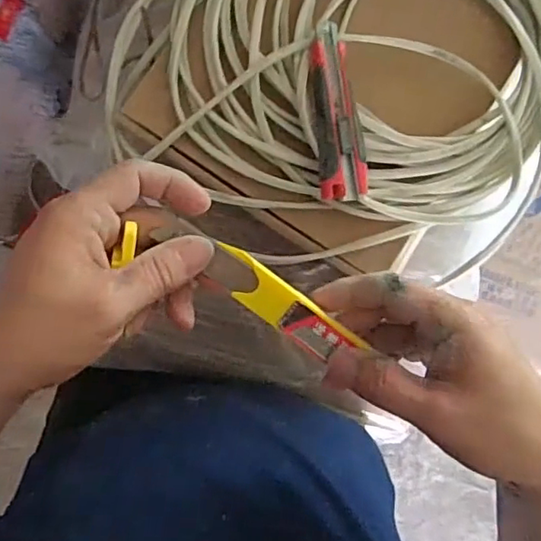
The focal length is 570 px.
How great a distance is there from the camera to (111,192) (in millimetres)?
290

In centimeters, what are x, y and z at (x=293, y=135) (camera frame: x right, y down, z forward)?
(1.9, -11.0, 44.1)

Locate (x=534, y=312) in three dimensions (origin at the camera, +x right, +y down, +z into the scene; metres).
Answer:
(0.448, 0.063, 0.961)

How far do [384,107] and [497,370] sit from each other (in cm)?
38.3

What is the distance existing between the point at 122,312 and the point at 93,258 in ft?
0.101

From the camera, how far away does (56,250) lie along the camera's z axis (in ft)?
0.896

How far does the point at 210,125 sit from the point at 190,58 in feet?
0.189

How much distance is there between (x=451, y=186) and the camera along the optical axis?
18.06 inches

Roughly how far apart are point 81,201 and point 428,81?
0.406 metres

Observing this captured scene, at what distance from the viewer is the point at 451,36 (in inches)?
19.08

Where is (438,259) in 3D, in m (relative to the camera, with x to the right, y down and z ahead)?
(0.173, -0.016, 0.579)

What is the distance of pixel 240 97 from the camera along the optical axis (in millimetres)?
439

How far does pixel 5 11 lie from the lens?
89.4cm

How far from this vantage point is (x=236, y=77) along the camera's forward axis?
0.437m

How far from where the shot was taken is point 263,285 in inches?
12.34

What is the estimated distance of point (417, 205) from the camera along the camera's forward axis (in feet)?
1.548

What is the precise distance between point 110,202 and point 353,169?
200mm

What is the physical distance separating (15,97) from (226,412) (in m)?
0.771
